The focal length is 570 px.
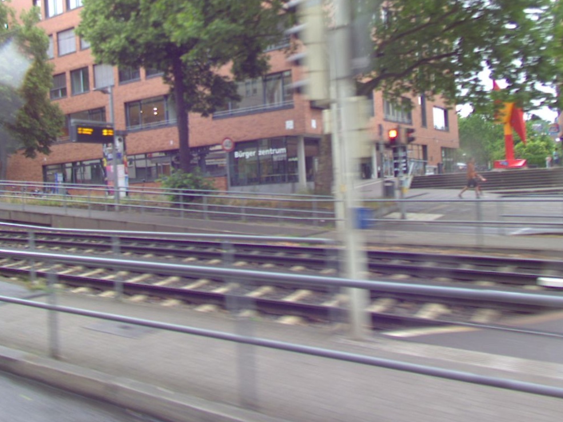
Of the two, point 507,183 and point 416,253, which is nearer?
point 416,253

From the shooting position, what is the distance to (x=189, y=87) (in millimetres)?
25831

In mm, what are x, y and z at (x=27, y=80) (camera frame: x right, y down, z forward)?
(-15207, -7599, 32656)

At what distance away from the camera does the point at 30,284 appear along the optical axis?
988cm

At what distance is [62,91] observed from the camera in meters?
45.8

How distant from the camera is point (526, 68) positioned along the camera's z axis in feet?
65.5

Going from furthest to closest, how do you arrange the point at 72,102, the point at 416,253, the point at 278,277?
the point at 72,102
the point at 416,253
the point at 278,277

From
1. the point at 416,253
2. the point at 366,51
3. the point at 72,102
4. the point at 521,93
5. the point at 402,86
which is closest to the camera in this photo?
the point at 366,51

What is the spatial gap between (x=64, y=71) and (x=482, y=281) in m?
41.4

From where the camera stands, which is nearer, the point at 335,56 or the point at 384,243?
the point at 335,56

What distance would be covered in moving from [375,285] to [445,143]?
169 ft

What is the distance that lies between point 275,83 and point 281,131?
4144 millimetres

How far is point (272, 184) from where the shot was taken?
3435cm

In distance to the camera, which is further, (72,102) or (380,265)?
(72,102)

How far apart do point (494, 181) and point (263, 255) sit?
23.3 m

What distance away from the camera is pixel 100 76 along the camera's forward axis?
41.5 metres

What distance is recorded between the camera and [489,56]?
63.5ft

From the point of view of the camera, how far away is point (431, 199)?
27145 millimetres

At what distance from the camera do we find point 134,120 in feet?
157

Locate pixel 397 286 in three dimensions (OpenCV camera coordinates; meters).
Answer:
(1.71, 1.10, 8.86)

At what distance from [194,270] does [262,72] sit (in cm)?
1522

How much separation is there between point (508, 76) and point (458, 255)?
11054 millimetres

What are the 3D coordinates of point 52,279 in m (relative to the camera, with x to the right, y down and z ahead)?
(-4.01, 1.17, 9.71)
